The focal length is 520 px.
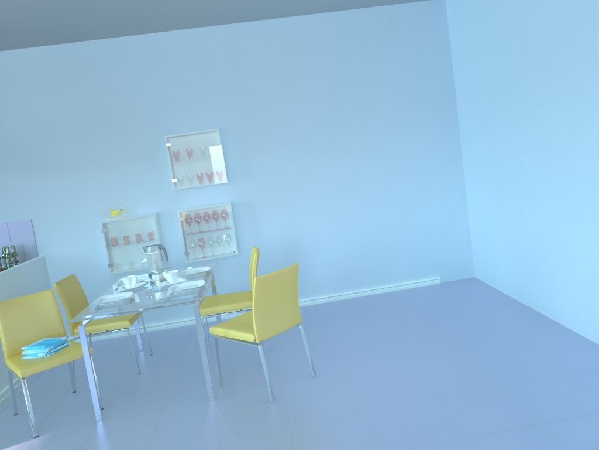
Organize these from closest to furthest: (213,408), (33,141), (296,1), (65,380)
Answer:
1. (213,408)
2. (65,380)
3. (296,1)
4. (33,141)

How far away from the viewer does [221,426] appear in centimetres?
263

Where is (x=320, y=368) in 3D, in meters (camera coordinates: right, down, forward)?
(0.13, 0.88, 3.19)

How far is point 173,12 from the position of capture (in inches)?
152

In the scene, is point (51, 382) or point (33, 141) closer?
point (51, 382)

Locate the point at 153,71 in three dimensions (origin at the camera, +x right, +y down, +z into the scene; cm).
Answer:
(-122, -129, 435)

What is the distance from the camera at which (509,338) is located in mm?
3246

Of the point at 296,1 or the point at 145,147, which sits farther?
the point at 145,147

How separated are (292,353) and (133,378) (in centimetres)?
109

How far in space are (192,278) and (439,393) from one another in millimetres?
1772

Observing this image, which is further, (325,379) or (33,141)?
(33,141)

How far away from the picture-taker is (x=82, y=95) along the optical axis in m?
4.31

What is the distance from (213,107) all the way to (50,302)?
206cm

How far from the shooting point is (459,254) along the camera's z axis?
477cm

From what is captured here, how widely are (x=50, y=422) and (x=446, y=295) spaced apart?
306 centimetres

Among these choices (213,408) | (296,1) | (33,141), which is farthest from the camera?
(33,141)

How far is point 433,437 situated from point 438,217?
2.74 metres

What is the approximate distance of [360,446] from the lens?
2.28m

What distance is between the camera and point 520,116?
3496 mm

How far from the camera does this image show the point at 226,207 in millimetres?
4360

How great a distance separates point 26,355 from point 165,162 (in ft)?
6.49

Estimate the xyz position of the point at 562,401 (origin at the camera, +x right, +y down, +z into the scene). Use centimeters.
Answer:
(122, 82, 241)

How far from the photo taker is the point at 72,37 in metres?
4.13
